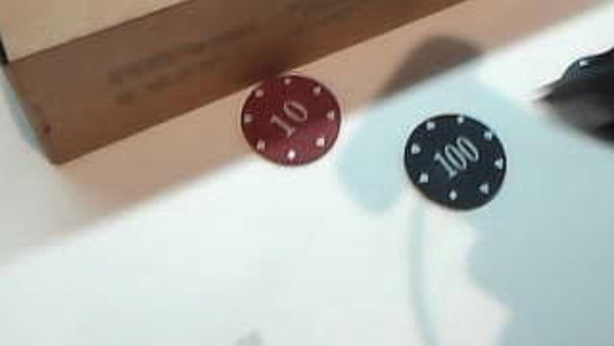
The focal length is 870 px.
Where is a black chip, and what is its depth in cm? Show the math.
Location: (451, 152)
Edge pixels: (409, 137), (502, 183)
Size in the image = √((502 - 409)² + (183 - 137)²) = 104 px
Physical size ≈ 3.8 cm
Depth = focal length × physical size / size in the image = 870 × 3.8 / 104 = 31.8 cm
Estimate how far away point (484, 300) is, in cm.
30.2
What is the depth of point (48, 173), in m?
0.319
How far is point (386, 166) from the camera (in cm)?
32.7
